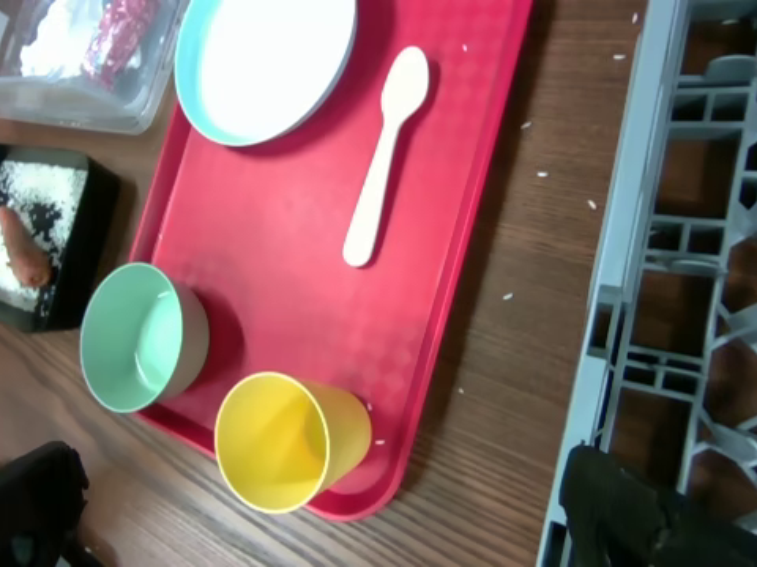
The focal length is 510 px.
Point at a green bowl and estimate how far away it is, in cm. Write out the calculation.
Position in the image: (144, 337)
Edges: (144, 263), (144, 407)
Size in pixels = 407 - 263 = 144 px
True size ~ 12.1 cm
Distance = focal length * true size / size in pixels = 510 * 12.1 / 144 = 42.9 cm
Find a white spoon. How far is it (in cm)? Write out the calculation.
Position in the image: (407, 84)
Edges: (347, 260), (419, 49)
Size in pixels = sqrt((419 - 347)**2 + (260 - 49)**2) = 223 px
True size ~ 15.8 cm
Distance = focal length * true size / size in pixels = 510 * 15.8 / 223 = 36.1 cm
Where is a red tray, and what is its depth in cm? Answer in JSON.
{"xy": [327, 322], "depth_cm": 37.3}
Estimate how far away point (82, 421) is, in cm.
49.0
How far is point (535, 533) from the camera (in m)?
0.29
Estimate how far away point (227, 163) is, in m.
0.45
